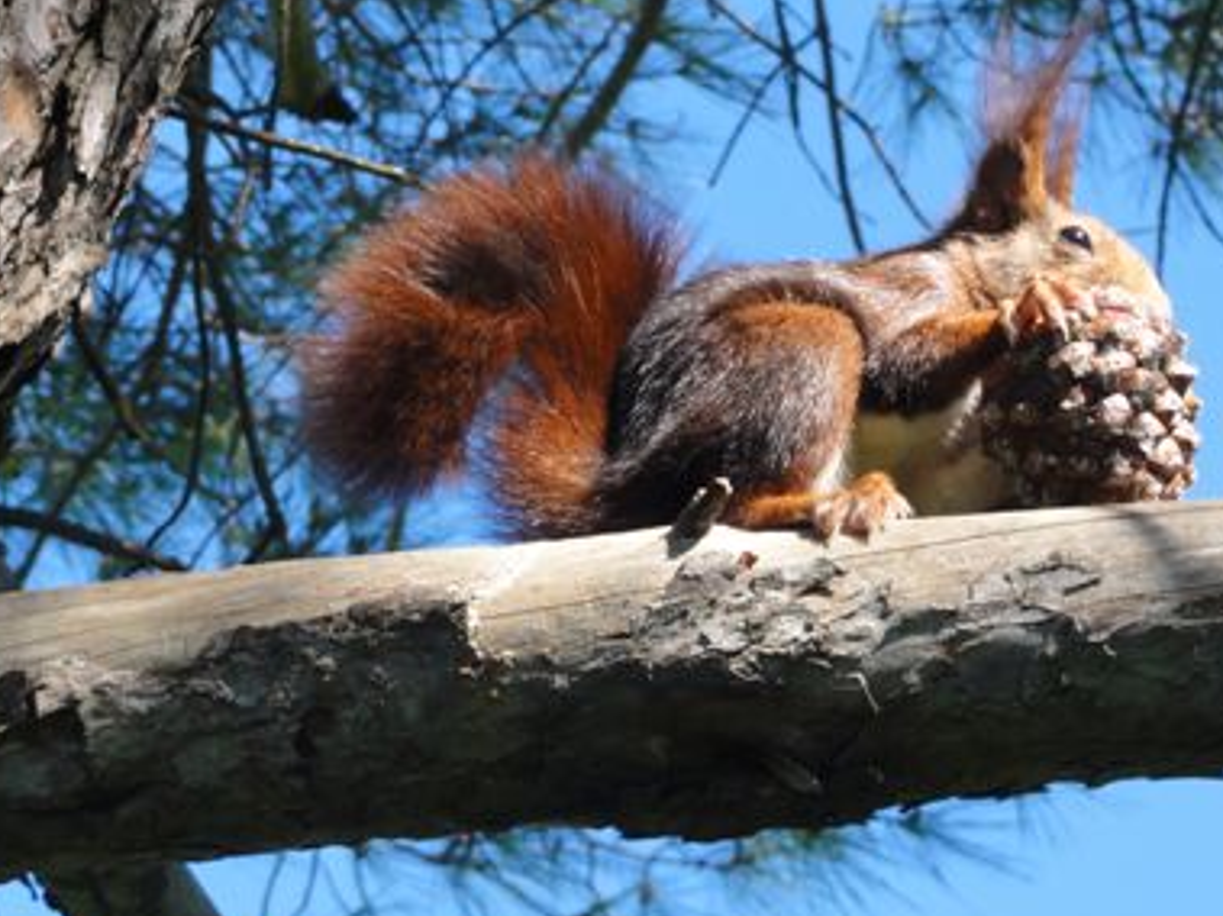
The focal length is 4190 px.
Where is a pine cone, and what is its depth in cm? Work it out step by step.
Pixel: (1095, 411)
Edge pixels: (989, 456), (1195, 369)
Span in pixels = sqrt((1195 - 989)^2 + (456 - 369)^2) = 224 px
Real span ≈ 6.1 cm
Depth = focal length * real span / span in pixels = 4190 * 6.1 / 224 = 114.1 cm
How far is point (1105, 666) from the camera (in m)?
0.926
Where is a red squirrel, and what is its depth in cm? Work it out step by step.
Pixel: (698, 346)
Edge pixels: (311, 391), (1163, 295)
Span in pixels = sqrt((1163 - 311)^2 + (391 - 295)^2) = 857 px
Real span ≈ 25.5 cm
Depth = focal length * real span / span in pixels = 4190 * 25.5 / 857 = 124.7 cm
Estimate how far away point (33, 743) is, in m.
0.922
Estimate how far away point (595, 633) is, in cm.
93.6
